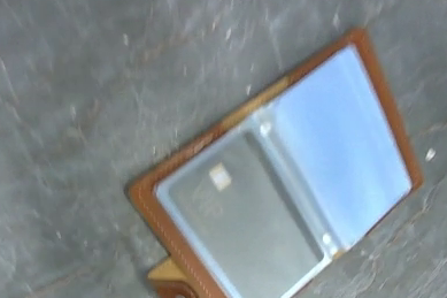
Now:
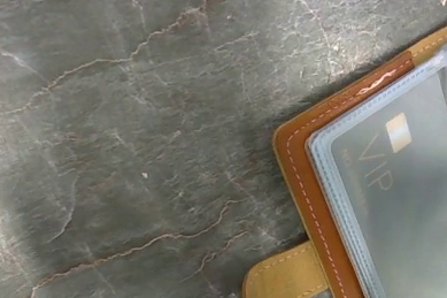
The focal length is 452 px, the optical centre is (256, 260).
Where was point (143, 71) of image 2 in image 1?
[46, 173]
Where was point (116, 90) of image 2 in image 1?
[31, 187]
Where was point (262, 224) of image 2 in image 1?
[147, 254]
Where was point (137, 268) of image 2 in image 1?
[64, 295]
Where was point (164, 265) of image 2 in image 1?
[83, 291]
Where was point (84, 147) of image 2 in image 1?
[16, 224]
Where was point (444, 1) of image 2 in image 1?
[248, 89]
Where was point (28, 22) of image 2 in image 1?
out of view
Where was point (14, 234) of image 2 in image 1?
out of view
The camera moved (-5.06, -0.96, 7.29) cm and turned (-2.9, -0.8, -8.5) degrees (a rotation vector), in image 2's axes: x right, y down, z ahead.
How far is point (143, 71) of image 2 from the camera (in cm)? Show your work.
Match in image 1: (46, 173)
Lens distortion: small
Without the rotation = (46, 173) rotated by (2.9, 0.8, 8.5) degrees = (68, 120)
Parallax in x = 68 − 143 = -75 px
Pixels from centre = 68 − 256 = -188 px
Depth = (focal length × move right − pixels from centre × move ahead) ÷ parallax = (452 × (-5.06) − (-188) × 7.29) ÷ (-75) = (-2287.12 − (-1370.52)) ÷ (-75) = -916.6 ÷ (-75) = 12.2 cm
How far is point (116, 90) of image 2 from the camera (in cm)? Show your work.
Match in image 1: (31, 187)
Lens distortion: small
Without the rotation = (31, 187) rotated by (2.9, 0.8, 8.5) degrees = (51, 132)
Parallax in x = 51 − 116 = -65 px
Pixels from centre = 51 − 256 = -205 px
Depth = (focal length × move right − pixels from centre × move ahead) ÷ parallax = (452 × (-5.06) − (-205) × 7.29) ÷ (-65) = (-2287.12 − (-1494.45)) ÷ (-65) = -792.67 ÷ (-65) = 12.2 cm
